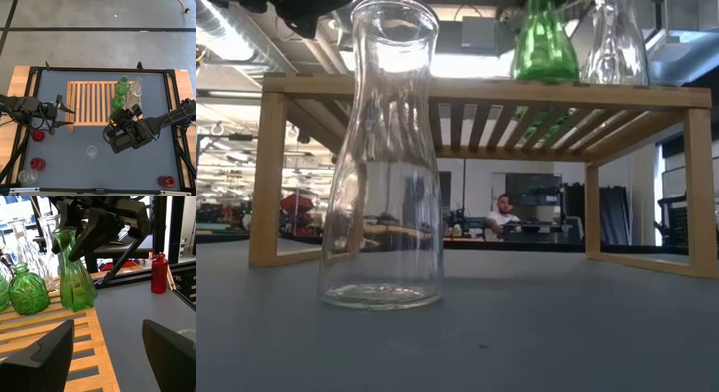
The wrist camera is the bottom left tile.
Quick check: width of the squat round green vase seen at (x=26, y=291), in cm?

Something like 6.1 centimeters.

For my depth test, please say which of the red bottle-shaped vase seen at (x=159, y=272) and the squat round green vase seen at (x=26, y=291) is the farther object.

The red bottle-shaped vase is further away.

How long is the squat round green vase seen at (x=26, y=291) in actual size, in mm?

About 88 millimeters.

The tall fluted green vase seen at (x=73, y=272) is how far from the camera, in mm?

Its depth is about 272 millimeters.

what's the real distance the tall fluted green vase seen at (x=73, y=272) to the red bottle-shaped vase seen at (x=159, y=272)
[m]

I'd say 0.417 meters.

